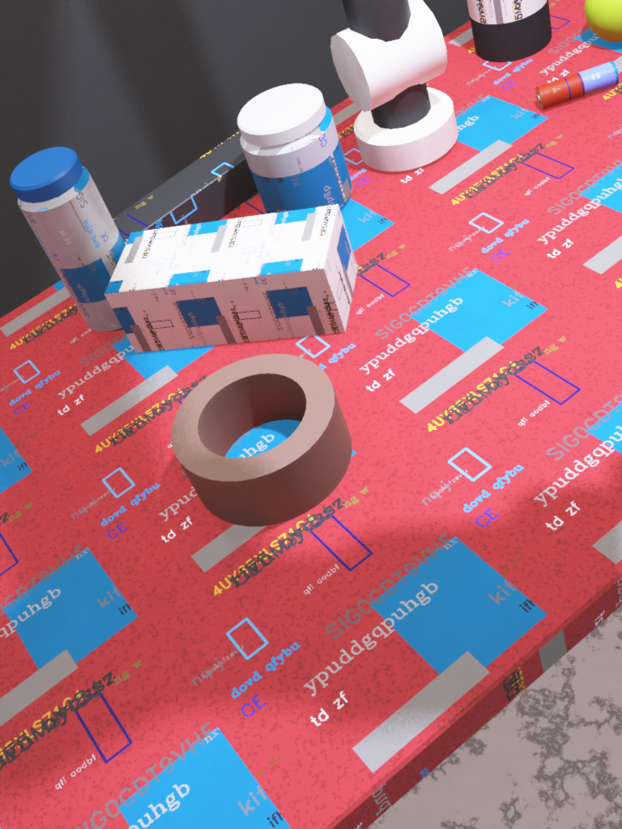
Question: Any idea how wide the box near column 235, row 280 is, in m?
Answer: The box near column 235, row 280 has a width of 0.098 m.

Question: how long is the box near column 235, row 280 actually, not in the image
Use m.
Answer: The longest visible dimension of the box near column 235, row 280 is 0.199 m.

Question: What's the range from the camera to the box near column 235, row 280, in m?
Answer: The box near column 235, row 280 sits 0.746 m from the camera.

